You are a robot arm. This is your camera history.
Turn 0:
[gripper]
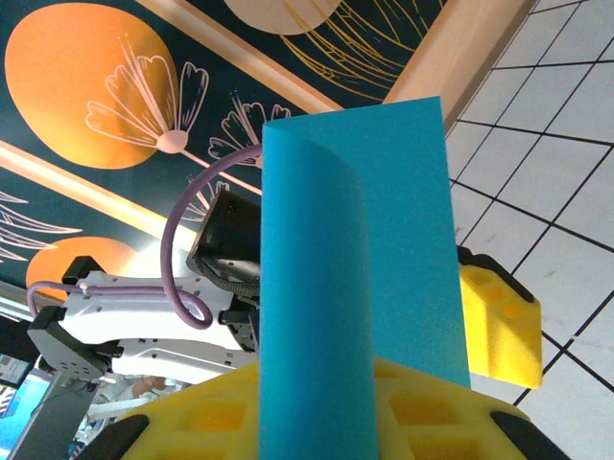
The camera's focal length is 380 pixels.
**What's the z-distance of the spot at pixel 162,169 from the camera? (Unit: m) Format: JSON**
{"answer_m": 0.696}

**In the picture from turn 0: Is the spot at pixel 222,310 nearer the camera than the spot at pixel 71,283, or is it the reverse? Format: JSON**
{"answer": "spot at pixel 222,310"}

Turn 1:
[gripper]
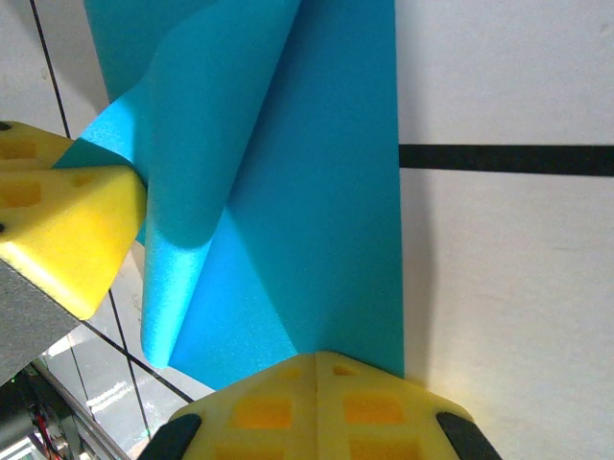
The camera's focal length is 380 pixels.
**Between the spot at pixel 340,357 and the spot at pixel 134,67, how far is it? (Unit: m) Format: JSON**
{"answer_m": 0.098}

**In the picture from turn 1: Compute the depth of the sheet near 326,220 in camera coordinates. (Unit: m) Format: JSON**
{"answer_m": 0.077}

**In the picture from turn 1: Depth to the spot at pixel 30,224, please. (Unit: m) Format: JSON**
{"answer_m": 0.082}

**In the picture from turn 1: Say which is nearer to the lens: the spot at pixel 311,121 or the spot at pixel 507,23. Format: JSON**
{"answer": "spot at pixel 507,23"}

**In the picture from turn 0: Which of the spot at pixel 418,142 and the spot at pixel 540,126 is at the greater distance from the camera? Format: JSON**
{"answer": "spot at pixel 540,126"}

